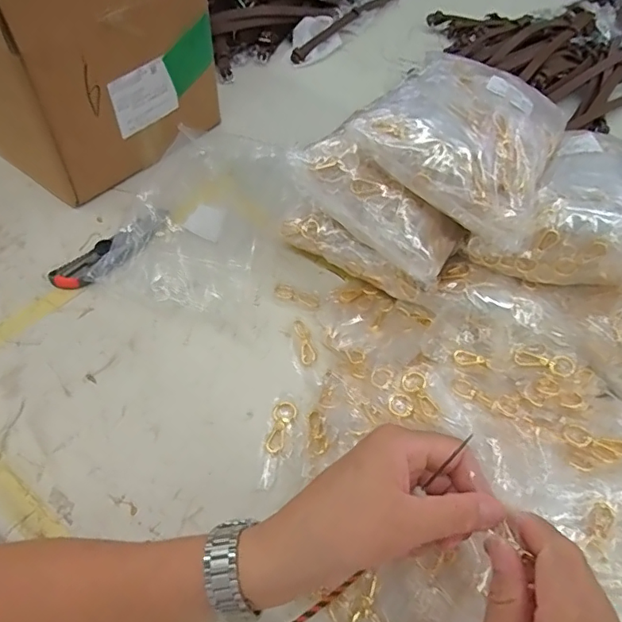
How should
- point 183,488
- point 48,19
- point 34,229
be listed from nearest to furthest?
1. point 183,488
2. point 48,19
3. point 34,229

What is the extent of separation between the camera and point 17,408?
1.522 feet

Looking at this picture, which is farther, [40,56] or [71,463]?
[40,56]

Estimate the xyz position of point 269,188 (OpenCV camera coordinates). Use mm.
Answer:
(-48, -142, 598)

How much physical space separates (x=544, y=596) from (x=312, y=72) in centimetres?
83.0

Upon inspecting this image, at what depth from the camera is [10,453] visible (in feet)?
1.427

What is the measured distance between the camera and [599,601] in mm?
261

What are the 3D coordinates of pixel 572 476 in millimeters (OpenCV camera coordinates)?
(212, 134, 409)

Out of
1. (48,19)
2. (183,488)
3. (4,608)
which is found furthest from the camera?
(48,19)

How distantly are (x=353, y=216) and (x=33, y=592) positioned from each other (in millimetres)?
390

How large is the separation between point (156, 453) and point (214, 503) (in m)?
0.068

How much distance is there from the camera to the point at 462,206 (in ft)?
1.488

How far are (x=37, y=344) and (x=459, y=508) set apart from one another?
42.4 cm

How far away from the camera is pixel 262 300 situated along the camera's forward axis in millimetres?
557

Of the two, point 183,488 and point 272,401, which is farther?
point 272,401

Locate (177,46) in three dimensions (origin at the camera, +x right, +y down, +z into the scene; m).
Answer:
(-0.160, -0.318, 0.622)

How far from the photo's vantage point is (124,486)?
42.8 cm

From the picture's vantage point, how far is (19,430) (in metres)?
0.451

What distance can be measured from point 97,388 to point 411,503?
0.322m

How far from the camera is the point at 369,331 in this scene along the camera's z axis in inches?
20.28

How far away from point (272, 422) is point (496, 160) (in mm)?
315

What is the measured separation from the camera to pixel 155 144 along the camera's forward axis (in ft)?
2.177
